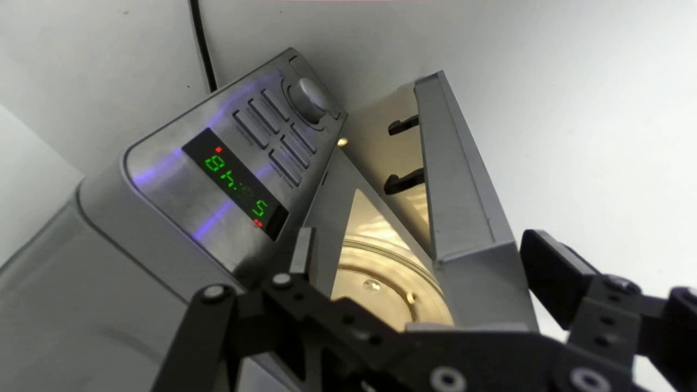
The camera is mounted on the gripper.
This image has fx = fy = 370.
### Distance from point (379, 202) to point (35, 198)?
A: 408 mm
B: 134 mm
C: 234 mm
D: 713 mm
A

### Estimate depth: point (35, 198).
A: 862 mm
B: 444 mm
B

### From the camera, how far is point (515, 216)?
A: 221 mm
B: 124 mm
C: 702 mm
D: 394 mm
D

### If you measured from the camera, would point (349, 328) or point (379, 202) be closer?
A: point (349, 328)
B: point (379, 202)
A

### Of the two, point (74, 62) and point (490, 352), which one is farther back?
A: point (74, 62)
B: point (490, 352)
A

